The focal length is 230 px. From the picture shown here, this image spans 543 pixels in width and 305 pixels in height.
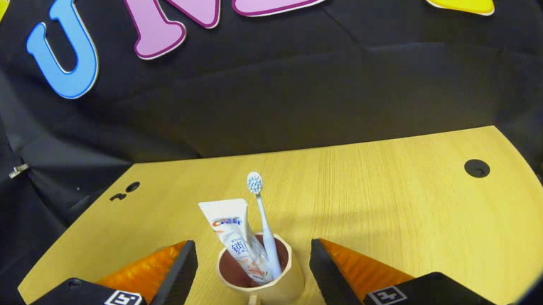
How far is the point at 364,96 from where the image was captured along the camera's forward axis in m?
0.374

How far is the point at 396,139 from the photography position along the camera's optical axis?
16.92 inches

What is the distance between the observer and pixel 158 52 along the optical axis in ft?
1.139

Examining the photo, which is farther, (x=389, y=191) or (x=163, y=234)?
(x=163, y=234)

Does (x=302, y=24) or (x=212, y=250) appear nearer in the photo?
(x=302, y=24)

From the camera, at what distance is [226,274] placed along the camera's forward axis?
19.3 cm

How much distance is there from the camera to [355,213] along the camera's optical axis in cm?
31.3

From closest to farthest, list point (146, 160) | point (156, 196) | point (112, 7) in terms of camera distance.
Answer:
point (112, 7) < point (156, 196) < point (146, 160)

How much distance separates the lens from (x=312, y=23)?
291 mm

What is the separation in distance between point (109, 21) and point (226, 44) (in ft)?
0.856

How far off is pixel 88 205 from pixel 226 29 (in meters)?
0.947

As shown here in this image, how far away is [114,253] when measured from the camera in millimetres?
351

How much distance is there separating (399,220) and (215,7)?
450 millimetres

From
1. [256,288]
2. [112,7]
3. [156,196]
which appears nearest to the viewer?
[256,288]

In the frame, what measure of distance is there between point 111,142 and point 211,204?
63.7 centimetres

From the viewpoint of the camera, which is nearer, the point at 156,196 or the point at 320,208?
the point at 320,208

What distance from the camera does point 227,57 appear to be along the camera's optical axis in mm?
352

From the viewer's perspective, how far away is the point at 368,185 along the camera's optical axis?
1.157 ft

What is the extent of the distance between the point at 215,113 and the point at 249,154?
143 millimetres

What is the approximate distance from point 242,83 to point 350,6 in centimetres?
24.2

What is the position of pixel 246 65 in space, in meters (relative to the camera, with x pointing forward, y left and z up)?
(0.362, 0.040, 0.168)

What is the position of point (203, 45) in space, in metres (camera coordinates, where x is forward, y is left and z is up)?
(0.337, 0.112, 0.208)

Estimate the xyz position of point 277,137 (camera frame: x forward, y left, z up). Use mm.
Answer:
(487, -13, 37)
